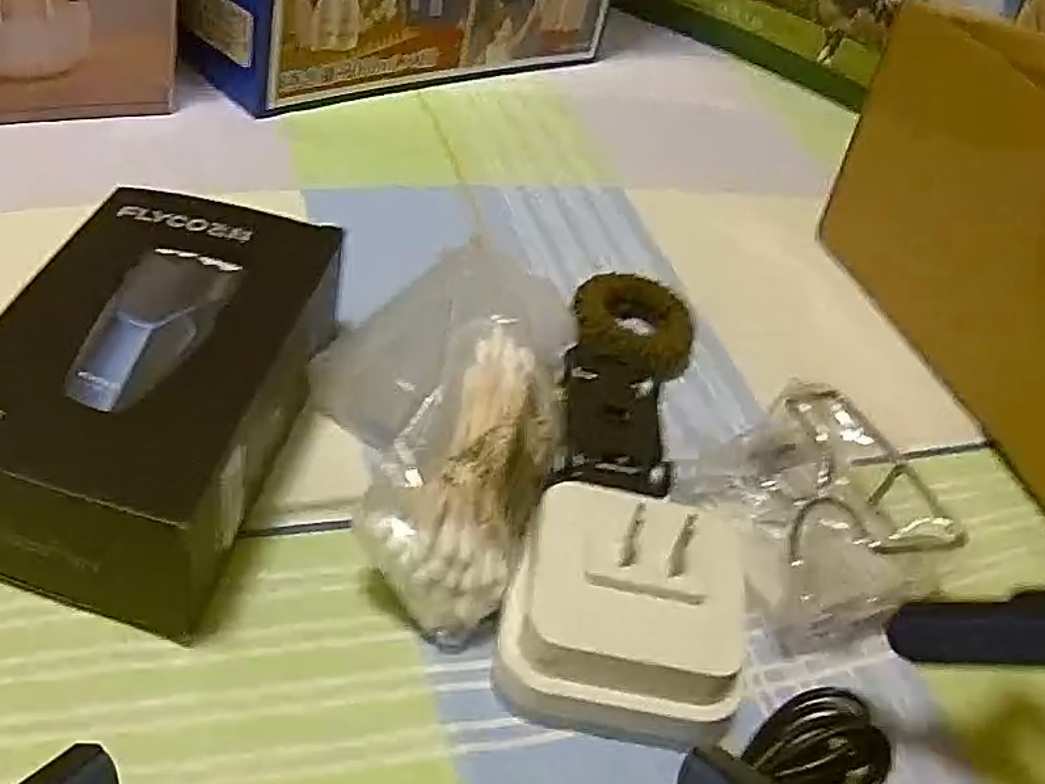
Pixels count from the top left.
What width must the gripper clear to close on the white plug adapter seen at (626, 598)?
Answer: Somewhere near 6.0cm.
